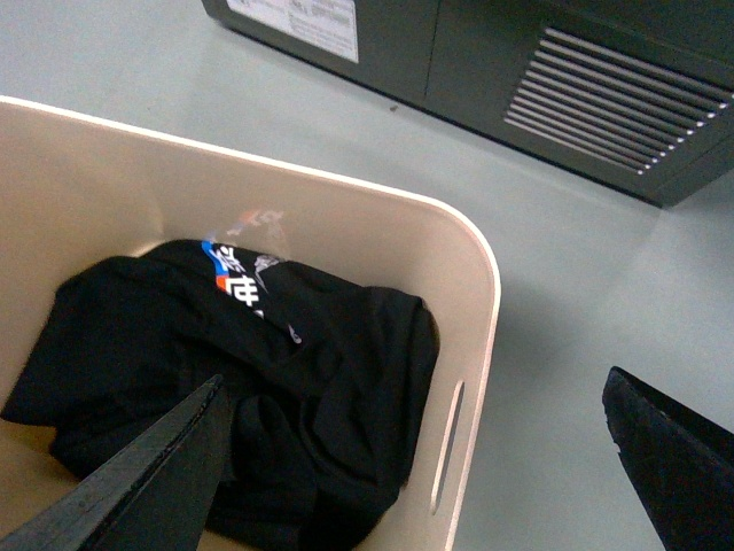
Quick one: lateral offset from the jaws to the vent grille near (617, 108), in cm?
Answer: Just about 20.7 cm to the right.
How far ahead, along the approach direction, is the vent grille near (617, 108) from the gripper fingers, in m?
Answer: 0.339 m or so.
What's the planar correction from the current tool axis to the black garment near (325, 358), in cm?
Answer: Move the gripper 4.3 cm to the left and 16.9 cm down.
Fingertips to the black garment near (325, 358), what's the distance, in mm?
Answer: About 274 mm from the black garment near (325, 358).
